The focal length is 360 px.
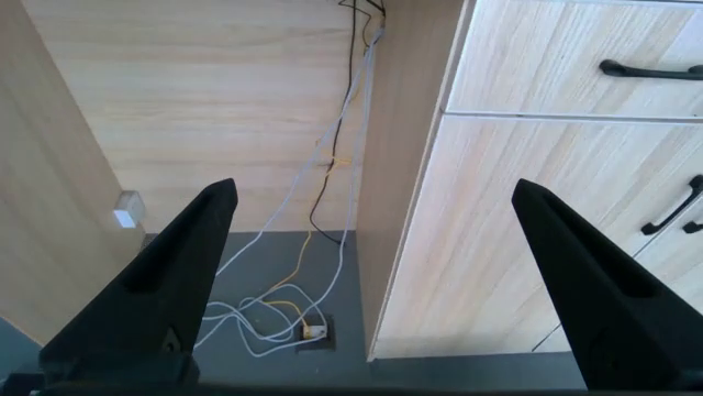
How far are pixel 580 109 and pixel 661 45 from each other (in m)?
0.089

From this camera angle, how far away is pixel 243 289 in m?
1.150

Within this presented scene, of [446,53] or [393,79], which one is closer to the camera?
[446,53]

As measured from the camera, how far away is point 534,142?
466 mm

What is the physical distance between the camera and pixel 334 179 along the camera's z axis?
1126 mm

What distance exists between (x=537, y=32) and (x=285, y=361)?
3.141ft

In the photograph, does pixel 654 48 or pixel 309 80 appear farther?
pixel 309 80

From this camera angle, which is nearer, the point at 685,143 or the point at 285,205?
the point at 685,143

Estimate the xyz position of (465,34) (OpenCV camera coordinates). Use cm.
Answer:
(11.0, -17.5, 36.6)

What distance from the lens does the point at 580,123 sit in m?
0.451

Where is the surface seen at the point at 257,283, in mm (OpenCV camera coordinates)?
(-294, 217, 1164)

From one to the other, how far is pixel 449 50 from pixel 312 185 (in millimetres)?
782

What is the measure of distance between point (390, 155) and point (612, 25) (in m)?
0.384

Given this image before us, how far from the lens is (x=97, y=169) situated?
980 mm

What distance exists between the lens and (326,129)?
991mm

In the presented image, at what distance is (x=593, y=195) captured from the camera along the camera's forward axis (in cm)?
54.4

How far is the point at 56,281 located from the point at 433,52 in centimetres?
94.9

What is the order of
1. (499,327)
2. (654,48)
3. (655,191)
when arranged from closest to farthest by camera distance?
1. (654,48)
2. (655,191)
3. (499,327)

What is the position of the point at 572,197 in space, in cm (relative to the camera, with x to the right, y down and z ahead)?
(31.8, -2.3, 54.4)

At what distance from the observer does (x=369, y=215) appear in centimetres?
96.4

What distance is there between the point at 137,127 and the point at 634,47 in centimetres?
102.4

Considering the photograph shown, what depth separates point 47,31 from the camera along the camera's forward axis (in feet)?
2.587

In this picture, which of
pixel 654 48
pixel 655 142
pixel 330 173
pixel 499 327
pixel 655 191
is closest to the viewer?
pixel 654 48
